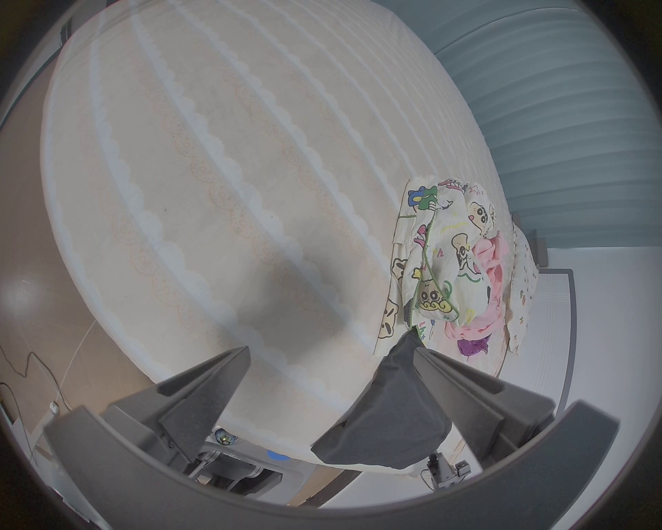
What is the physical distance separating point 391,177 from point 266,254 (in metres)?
0.189

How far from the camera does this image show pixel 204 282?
0.116 m

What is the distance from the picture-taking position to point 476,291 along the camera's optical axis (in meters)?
0.167

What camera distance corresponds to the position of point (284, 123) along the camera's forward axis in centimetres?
14.7

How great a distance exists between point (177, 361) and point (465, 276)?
29.0 centimetres

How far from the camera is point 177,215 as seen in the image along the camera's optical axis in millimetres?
106

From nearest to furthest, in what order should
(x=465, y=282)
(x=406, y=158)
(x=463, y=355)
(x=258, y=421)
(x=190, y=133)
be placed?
(x=190, y=133) → (x=258, y=421) → (x=465, y=282) → (x=406, y=158) → (x=463, y=355)

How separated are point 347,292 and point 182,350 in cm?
15.5

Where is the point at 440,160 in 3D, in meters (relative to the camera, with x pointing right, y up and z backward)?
(0.229, 0.215, -0.300)

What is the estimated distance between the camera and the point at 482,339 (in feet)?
1.090

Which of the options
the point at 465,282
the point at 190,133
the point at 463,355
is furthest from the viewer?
the point at 463,355

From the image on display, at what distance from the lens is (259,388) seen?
13.4 centimetres

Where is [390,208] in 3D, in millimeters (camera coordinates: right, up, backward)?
(78, 71, -216)

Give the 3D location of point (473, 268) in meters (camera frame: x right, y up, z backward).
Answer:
(0.170, -0.005, -0.176)

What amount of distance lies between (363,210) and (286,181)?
0.292 feet

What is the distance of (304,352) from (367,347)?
79mm

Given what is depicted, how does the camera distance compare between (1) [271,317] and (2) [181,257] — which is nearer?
(2) [181,257]

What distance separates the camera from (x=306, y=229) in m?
0.159

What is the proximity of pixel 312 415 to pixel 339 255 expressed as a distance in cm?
17.5

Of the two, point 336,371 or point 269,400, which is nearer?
point 269,400

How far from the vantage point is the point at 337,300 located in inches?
6.90

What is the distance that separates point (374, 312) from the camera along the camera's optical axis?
0.200m
